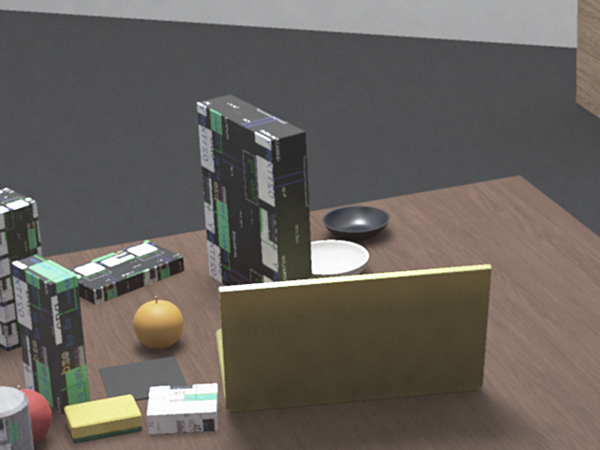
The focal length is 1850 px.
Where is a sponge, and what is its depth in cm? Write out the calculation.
Pixel: (103, 419)
Endpoints: (67, 425), (139, 412)
Size in the image = sqrt((139 - 67)^2 + (425 - 412)^2) = 73 px
True size ≈ 8.9 cm
Distance = focal length * true size / size in the image = 1850 * 8.9 / 73 = 225.5 cm
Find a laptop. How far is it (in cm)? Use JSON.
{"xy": [353, 337], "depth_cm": 224.7}
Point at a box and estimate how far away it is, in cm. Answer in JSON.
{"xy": [126, 271], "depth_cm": 266.6}
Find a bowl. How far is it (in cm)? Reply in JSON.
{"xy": [337, 259], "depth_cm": 270.6}
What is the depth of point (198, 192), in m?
4.95
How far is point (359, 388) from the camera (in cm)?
230.7
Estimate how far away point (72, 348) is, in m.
2.31
